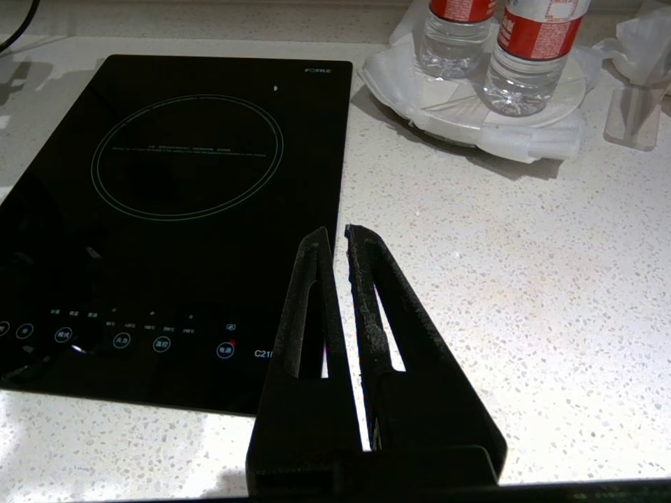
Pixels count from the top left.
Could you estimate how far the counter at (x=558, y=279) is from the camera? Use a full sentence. The camera's distance to the counter at (x=558, y=279) comes out to 35.9 centimetres.
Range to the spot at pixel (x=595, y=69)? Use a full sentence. The z-distance from the camera to the spot at pixel (x=595, y=69) is 48.4 centimetres.
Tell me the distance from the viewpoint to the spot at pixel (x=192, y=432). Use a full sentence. Relative to the camera, the spot at pixel (x=192, y=432) sits at a depth of 28.0 centimetres.
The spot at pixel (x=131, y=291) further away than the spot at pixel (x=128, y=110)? No.
